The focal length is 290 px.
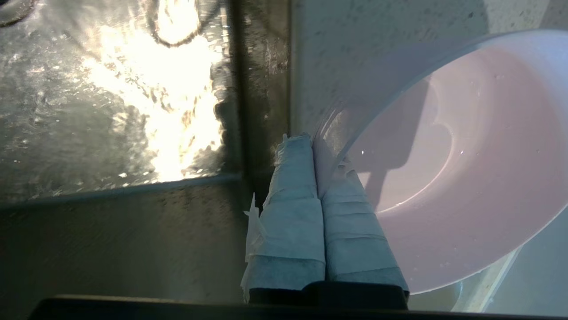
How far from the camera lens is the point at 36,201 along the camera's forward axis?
1.244 ft

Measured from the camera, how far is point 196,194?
0.404m

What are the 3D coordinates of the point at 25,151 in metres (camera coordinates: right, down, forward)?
(-0.326, -0.011, 0.354)

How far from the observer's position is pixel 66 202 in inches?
15.15

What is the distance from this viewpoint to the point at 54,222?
36.5 cm

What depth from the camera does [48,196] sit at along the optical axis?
38.4 cm

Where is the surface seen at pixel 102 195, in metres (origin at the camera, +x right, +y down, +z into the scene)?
(-0.254, 0.048, 0.394)

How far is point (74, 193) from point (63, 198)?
0.015m

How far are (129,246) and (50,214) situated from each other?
12.6 cm

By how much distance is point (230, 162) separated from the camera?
16.77 inches

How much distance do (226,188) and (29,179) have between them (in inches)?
9.94

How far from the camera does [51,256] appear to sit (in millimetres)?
333

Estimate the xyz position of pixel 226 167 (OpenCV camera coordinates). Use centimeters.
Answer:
(-8.8, 1.0, 42.6)

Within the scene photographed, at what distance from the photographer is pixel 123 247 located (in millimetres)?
344

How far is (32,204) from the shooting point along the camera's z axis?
14.86 inches
